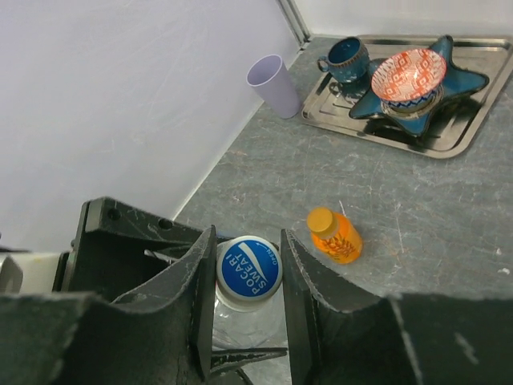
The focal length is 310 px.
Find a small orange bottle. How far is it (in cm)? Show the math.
Position in the image: (335, 237)
Edge pixels: (322, 250), (346, 218)
Apparent span = sqrt((346 - 322)**2 + (250 - 218)**2) = 40 px
True span ~ 5.9 cm
Distance from the camera = focal length * true span / apparent span = 310 * 5.9 / 40 = 45.7 cm
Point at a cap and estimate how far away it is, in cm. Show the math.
Position in the image: (321, 220)
Edge pixels: (311, 211), (332, 232)
Apparent span = sqrt((332 - 311)**2 + (232 - 211)**2) = 30 px
True span ~ 4.2 cm
Distance from the camera = focal length * true span / apparent span = 310 * 4.2 / 30 = 43.4 cm
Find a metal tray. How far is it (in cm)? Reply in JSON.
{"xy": [454, 124], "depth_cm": 51.9}
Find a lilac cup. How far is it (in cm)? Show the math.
Position in the image: (269, 79)
Edge pixels: (259, 60), (286, 118)
Apparent span = sqrt((286 - 259)**2 + (118 - 60)**2) = 64 px
True span ~ 14.1 cm
Distance from the camera = focal length * true span / apparent span = 310 * 14.1 / 64 = 68.3 cm
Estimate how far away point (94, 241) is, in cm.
18.3
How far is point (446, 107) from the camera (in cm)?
54.1
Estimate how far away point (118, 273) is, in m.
0.191
